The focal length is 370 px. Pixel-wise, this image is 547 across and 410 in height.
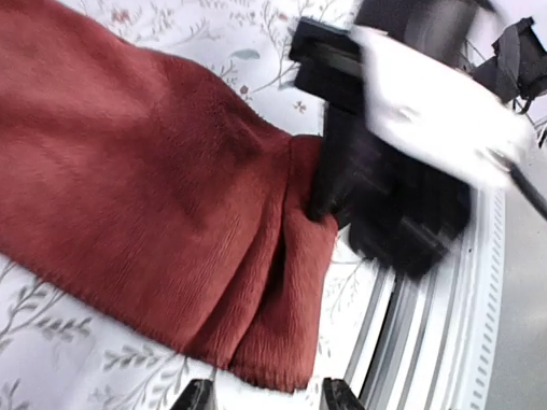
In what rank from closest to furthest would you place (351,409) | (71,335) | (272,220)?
1. (351,409)
2. (71,335)
3. (272,220)

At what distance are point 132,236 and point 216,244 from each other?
41mm

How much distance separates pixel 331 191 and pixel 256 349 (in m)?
0.083

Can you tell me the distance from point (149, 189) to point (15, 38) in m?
0.120

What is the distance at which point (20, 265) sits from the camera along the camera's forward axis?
13.5cm

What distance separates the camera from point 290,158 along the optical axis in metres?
0.215

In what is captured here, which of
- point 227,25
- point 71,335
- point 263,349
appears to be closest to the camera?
point 71,335

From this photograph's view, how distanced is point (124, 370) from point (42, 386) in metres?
0.039

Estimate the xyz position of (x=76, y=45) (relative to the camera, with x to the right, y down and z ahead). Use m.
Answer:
(-0.110, -0.090, 0.174)

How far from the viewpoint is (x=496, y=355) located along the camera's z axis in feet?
0.939

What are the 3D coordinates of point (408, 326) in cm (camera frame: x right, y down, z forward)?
(9.8, 8.7, 24.3)

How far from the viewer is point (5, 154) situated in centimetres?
13.9

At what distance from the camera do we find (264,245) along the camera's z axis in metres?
0.186

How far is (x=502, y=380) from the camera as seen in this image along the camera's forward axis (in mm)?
281

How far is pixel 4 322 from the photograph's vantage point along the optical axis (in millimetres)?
124

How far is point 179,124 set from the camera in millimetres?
192

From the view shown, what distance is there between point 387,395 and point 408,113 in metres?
0.203

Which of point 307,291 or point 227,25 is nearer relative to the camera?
point 307,291

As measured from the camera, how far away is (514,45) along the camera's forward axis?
0.337m

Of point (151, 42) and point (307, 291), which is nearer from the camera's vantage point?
point (307, 291)

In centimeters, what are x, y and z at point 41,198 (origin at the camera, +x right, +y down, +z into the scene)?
(-10.6, -0.3, 14.5)

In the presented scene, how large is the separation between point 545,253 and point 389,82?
1.673 ft
